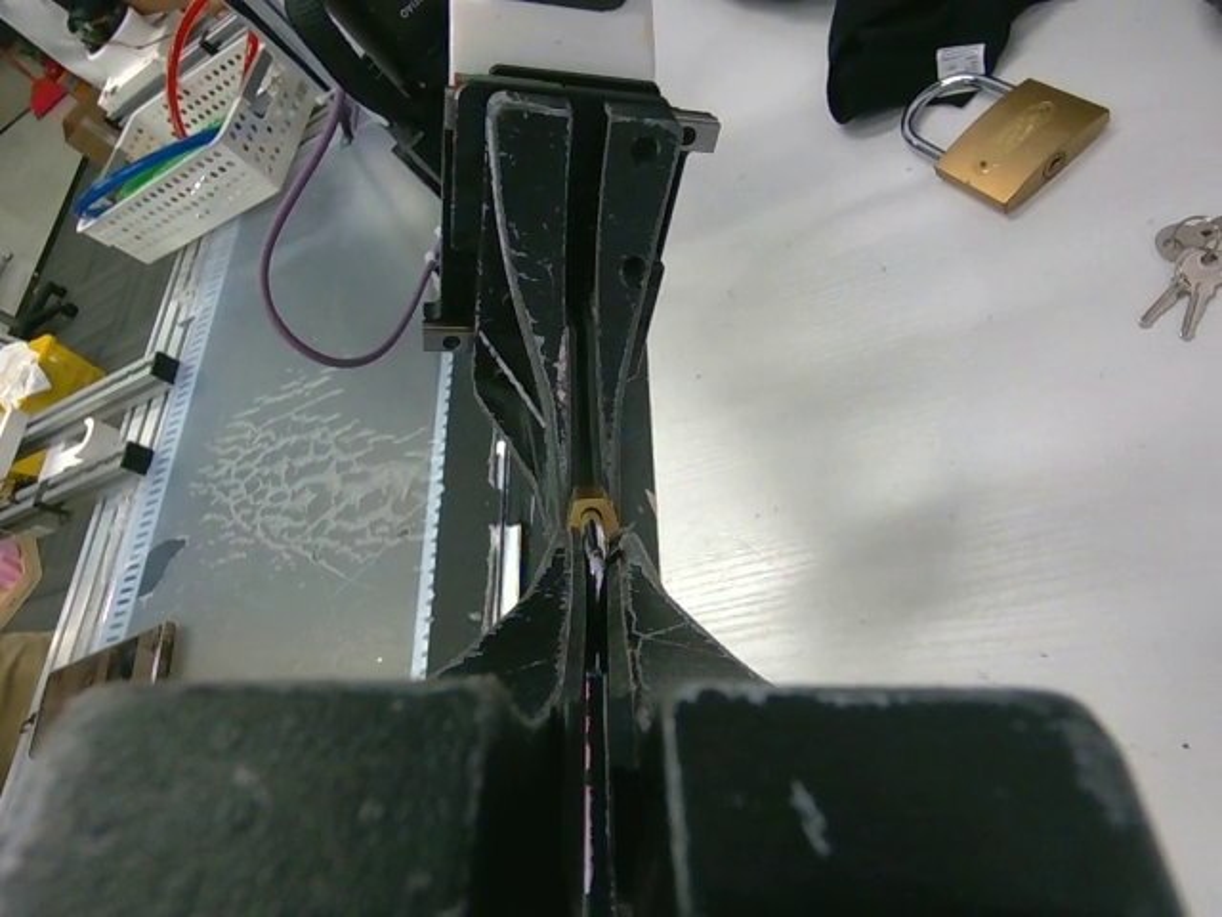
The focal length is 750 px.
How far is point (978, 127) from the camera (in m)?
0.400
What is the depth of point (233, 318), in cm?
77.1
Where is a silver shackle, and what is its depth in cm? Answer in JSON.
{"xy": [969, 81], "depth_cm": 42.1}
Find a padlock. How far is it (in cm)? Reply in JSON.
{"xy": [1016, 148], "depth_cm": 38.3}
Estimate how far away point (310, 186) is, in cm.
80.9
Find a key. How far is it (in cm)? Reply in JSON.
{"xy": [1198, 266], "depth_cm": 33.0}
